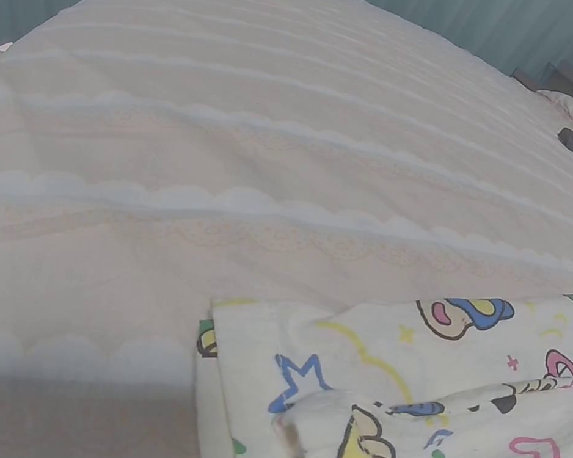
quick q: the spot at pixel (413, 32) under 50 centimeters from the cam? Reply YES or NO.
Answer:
NO.
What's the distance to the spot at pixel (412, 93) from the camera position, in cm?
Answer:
34.9 centimeters.
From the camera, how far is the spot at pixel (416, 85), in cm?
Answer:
37.9 centimeters.
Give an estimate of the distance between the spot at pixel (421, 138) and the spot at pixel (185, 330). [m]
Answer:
0.250 meters.
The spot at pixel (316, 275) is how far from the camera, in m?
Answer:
0.134 meters.
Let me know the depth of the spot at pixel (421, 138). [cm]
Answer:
26.6 centimeters.
